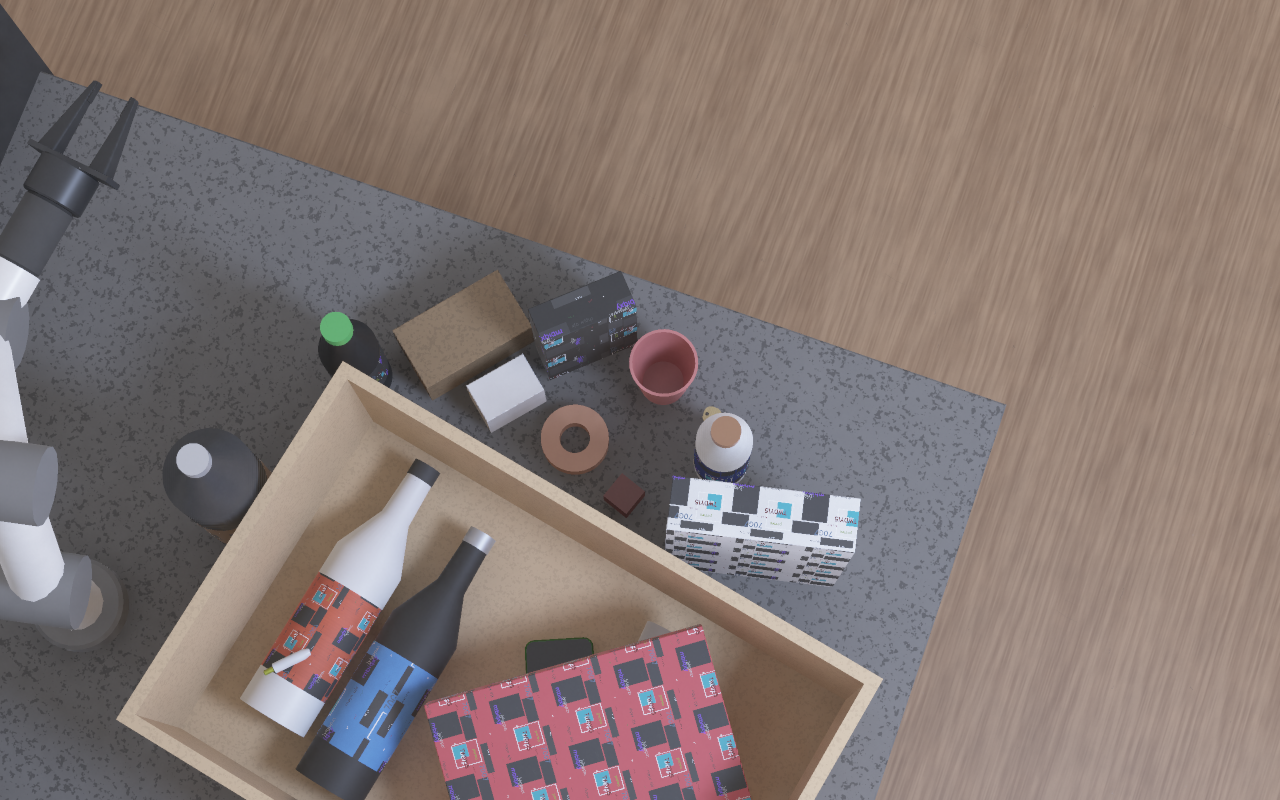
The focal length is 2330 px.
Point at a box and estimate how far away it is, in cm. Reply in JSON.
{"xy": [506, 393], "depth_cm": 241.0}
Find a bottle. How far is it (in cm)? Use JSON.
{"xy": [723, 448], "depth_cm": 230.1}
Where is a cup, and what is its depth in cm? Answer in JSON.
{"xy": [663, 365], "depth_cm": 247.4}
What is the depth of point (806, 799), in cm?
217.1
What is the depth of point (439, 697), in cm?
240.7
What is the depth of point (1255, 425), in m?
3.205
